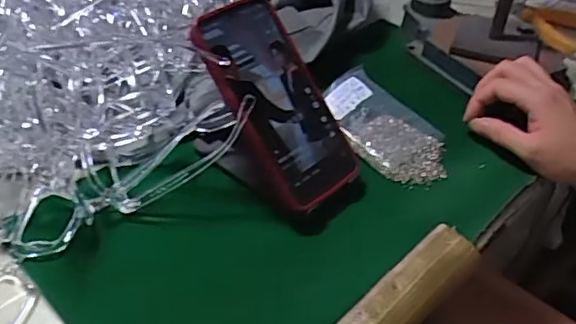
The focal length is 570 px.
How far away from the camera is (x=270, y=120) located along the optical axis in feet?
1.445

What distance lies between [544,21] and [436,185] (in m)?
0.319

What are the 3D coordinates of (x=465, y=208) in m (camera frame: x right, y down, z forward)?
(0.144, 0.038, 0.474)

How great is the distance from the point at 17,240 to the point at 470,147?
394mm

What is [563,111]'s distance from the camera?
489mm

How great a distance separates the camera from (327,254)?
0.445 meters

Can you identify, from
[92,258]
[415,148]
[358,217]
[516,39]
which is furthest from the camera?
[516,39]

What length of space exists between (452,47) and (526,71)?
97 millimetres

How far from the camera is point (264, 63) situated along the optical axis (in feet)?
1.479

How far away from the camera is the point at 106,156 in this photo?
1.622 feet

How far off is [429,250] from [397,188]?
71 millimetres

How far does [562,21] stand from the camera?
27.99 inches

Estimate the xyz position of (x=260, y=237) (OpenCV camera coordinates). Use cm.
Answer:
(-2.2, 5.9, 44.7)

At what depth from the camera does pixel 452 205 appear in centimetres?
47.9

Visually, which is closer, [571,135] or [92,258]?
[92,258]

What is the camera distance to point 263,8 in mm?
464

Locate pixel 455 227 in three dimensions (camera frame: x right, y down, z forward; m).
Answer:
(0.131, 0.052, 0.457)

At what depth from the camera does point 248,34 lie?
44.4 centimetres

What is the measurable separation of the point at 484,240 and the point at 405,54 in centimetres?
25.8

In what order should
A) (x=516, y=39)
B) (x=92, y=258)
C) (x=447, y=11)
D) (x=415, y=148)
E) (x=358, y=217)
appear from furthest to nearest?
(x=447, y=11)
(x=516, y=39)
(x=415, y=148)
(x=358, y=217)
(x=92, y=258)

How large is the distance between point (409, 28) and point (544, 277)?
26.11 inches

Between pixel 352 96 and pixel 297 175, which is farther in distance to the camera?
pixel 352 96

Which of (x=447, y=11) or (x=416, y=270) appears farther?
(x=447, y=11)
